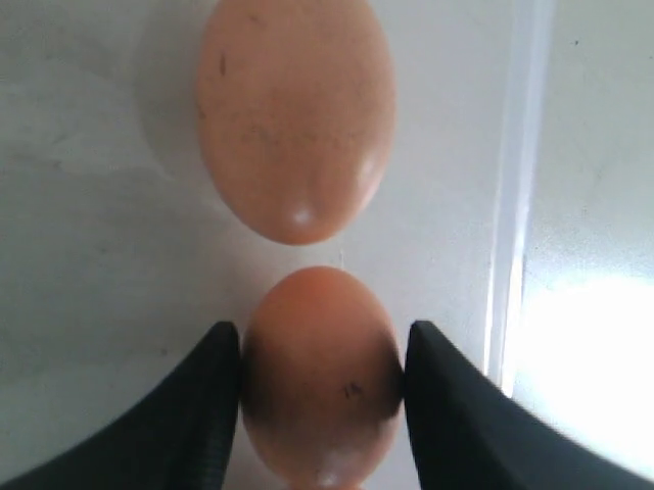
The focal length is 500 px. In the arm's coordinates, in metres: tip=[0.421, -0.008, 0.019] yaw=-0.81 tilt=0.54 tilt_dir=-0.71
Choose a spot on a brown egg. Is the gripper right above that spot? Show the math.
Brown egg: at (319, 383)
Going straight down, the gripper lands at: (323, 358)
Error right in the image ~ -0.010 m
Error up in the image ~ 0.005 m, ignoring height (the point only appears below the landing spot because of the viewpoint)
Image right, in the arm's axes = (cos(yaw), sin(yaw)) = (cos(-0.81), sin(-0.81)) = (0.689, -0.724)
Image up, in the arm's axes = (-sin(yaw), cos(yaw)) = (0.724, 0.689)
Move = error right * image right + error up * image up = -0.010 * (0.689, -0.724) + 0.005 * (0.724, 0.689) = (-0.003, 0.011) m
Goal = tip + move = (0.421, -0.008) + (-0.003, 0.011) = (0.418, 0.003) m
Distance to move = sqrt((-0.003)**2 + 0.011**2) = 0.011 m
Lined up (within 0.02 m)? 0.011 < 0.02, so yes
